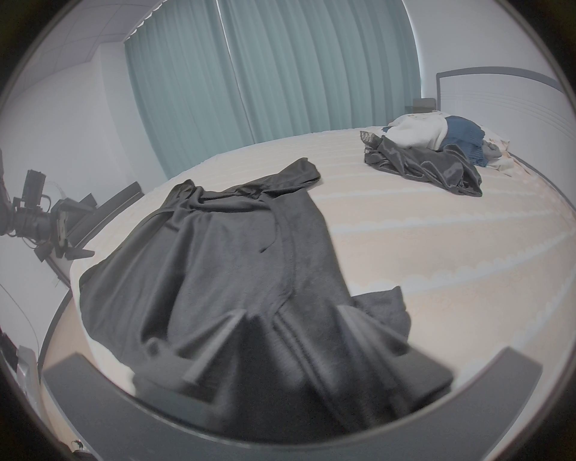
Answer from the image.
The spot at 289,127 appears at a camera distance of 1357 millimeters.
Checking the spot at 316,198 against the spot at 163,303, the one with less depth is the spot at 163,303.
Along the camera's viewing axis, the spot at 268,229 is 190 millimeters out.
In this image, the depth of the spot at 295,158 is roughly 452 millimeters.
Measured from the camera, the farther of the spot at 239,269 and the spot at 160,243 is the spot at 160,243.
